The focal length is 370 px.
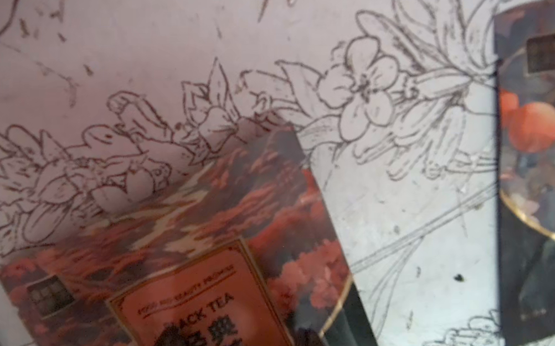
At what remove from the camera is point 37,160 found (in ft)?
0.260

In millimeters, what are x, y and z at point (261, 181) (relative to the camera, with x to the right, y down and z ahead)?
(-4, 1, 87)

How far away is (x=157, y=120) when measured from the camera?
0.082 meters

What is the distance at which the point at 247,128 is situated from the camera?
0.286 ft

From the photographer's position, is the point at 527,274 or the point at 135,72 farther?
the point at 527,274

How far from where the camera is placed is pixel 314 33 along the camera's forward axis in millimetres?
84

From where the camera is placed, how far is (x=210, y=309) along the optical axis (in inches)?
3.54

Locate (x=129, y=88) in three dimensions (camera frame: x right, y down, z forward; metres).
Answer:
(-0.033, -0.018, 0.079)

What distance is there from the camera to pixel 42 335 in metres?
0.087

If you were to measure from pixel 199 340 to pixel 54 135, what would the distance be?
5.6cm

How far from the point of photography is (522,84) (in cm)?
9.6

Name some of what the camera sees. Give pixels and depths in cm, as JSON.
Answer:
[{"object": "table", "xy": [130, 14], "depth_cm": 7.5}, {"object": "red tea bag", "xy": [190, 227], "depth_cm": 8.5}]

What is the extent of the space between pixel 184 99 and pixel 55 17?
31 millimetres

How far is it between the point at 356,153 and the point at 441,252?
0.037m

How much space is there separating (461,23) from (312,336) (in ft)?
0.259

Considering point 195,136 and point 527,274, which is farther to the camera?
point 527,274

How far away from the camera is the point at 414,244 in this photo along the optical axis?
0.105 m

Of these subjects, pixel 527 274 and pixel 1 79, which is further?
pixel 527 274
